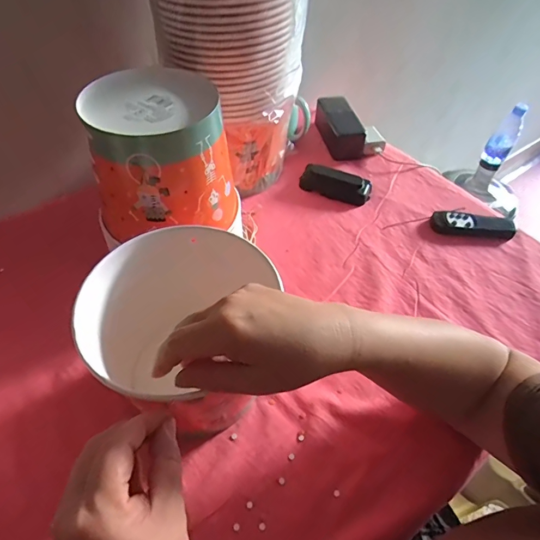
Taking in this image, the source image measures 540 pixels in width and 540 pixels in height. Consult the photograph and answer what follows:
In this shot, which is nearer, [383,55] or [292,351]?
[292,351]

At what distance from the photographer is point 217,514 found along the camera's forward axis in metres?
0.340

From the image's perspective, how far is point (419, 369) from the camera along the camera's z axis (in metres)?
0.303

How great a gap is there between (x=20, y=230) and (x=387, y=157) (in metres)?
0.565

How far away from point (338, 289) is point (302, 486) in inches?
9.02

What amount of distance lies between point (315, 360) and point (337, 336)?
0.069 feet

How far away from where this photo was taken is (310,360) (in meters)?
0.249

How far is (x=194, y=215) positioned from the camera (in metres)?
0.408

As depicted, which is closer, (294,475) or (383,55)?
(294,475)

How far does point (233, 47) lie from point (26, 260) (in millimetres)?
352

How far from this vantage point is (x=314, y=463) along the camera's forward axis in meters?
0.371

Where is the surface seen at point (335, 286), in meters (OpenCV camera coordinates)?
(0.082, 0.021, 0.505)

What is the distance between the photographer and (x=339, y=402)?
40.8cm

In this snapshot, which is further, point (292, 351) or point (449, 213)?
point (449, 213)

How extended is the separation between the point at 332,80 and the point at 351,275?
47.87 inches

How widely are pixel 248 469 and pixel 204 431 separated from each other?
0.181 ft

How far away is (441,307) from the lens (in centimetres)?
49.6

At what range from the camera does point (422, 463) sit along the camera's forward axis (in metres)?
0.362

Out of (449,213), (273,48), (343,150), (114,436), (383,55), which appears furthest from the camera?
(383,55)

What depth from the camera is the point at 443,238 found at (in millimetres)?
572

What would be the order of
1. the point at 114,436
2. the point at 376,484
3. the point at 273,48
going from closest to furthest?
the point at 114,436 < the point at 376,484 < the point at 273,48

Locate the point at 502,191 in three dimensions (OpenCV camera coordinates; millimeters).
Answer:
(783, -264, 1351)

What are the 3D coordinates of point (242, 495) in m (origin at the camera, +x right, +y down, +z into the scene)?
(-0.024, 0.196, 0.351)
